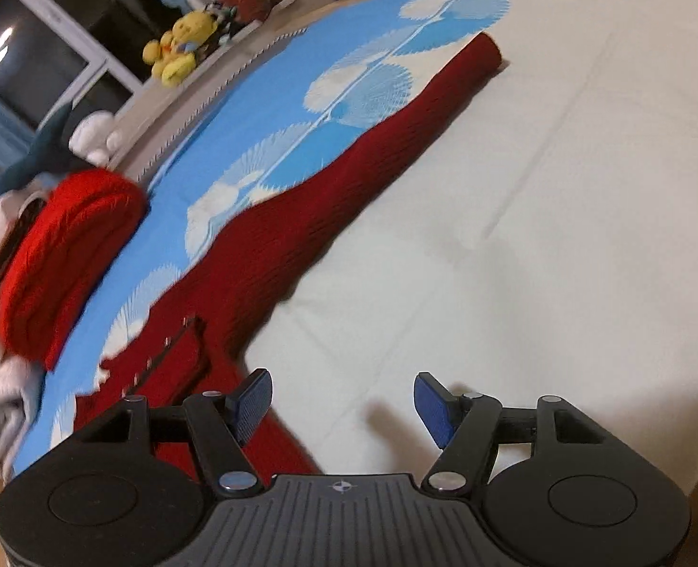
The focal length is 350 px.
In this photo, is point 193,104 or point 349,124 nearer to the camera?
point 349,124

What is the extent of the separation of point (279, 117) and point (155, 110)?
830 mm

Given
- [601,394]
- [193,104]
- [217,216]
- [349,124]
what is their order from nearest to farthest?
[601,394], [349,124], [217,216], [193,104]

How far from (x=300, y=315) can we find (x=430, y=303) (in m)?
0.115

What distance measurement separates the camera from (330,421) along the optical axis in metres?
0.227

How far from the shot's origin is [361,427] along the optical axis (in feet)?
0.699

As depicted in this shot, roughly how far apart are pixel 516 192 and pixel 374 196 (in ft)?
0.433

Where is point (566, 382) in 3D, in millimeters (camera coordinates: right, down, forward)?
(115, 51, 158)

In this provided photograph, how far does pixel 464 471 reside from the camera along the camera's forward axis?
0.059m

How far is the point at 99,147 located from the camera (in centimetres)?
103.7

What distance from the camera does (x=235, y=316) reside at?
0.313 m

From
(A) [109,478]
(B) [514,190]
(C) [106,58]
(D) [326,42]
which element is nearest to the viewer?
(A) [109,478]

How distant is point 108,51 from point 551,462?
2.436 metres

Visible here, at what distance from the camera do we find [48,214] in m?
0.646

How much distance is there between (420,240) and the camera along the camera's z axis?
0.266 meters

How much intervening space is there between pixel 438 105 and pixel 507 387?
28.2 centimetres

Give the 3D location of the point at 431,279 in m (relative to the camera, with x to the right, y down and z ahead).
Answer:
(0.057, -0.003, 0.242)

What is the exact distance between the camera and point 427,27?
0.502 meters

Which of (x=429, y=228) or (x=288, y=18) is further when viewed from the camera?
(x=288, y=18)

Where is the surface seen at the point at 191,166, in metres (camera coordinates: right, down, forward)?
(-0.380, -0.285, 0.768)

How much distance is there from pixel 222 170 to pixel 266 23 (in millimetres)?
1010

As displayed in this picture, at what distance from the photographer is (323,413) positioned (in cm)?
23.4

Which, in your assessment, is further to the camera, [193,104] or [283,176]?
[193,104]
